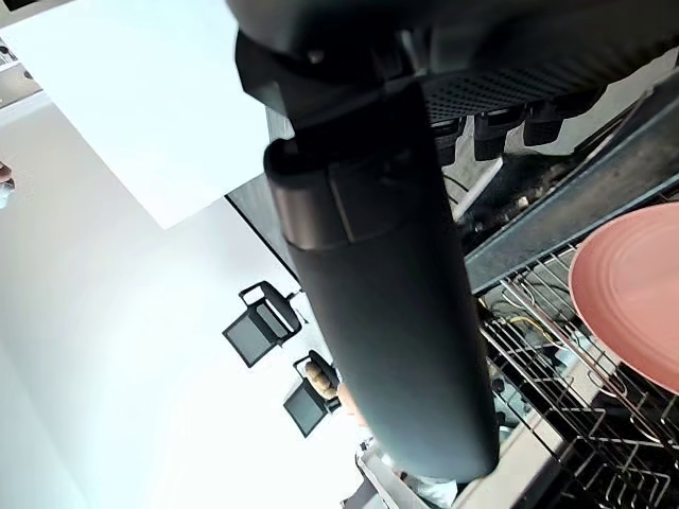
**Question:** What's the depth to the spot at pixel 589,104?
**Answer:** about 4.0 inches

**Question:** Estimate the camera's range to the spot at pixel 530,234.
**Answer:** about 7.7 inches

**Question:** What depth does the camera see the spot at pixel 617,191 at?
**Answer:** about 4.8 inches

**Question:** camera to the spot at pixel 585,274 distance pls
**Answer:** about 13.7 inches

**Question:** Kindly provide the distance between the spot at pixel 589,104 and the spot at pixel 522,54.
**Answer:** about 3.0 inches

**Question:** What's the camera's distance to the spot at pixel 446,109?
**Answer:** about 2.6 inches

